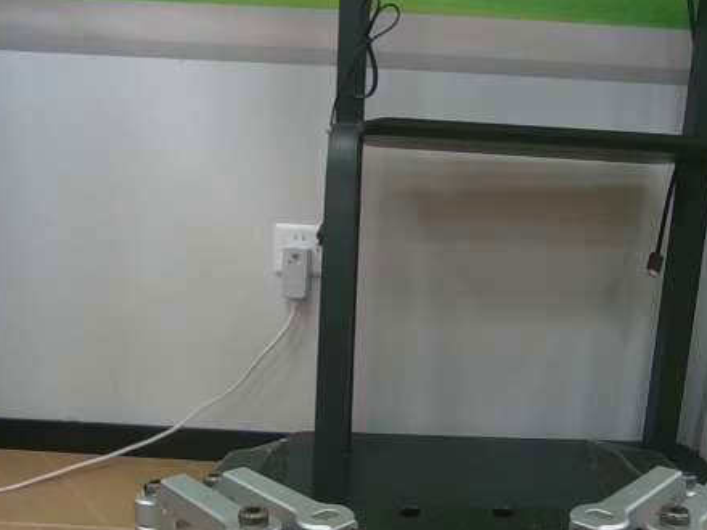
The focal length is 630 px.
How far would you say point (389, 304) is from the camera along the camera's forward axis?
3.561ft

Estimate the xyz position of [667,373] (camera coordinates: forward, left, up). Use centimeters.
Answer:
(94.2, -49.5, -17.0)

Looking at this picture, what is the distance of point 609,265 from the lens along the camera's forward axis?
1.04 m

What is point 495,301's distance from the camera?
1.07m

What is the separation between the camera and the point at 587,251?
1.04 m

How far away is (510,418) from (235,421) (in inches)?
19.42

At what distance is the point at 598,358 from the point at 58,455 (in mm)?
978

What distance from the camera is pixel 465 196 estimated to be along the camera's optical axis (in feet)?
3.44

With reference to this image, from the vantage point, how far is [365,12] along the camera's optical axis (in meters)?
0.89

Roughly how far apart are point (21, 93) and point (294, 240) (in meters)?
0.50

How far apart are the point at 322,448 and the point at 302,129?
1.748 ft

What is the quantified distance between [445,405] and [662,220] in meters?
0.47

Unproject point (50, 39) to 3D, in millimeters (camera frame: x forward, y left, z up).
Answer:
(1075, 481, 359)

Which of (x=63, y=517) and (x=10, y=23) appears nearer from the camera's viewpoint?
(x=63, y=517)

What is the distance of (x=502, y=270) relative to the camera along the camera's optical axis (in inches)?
41.79

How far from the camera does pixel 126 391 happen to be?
3.769 ft

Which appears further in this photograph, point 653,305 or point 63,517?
point 653,305

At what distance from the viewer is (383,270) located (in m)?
1.08

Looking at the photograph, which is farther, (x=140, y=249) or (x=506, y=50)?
(x=140, y=249)

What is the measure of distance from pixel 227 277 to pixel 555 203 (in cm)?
57.0

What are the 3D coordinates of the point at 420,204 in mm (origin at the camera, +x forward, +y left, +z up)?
(1059, -113, 100)
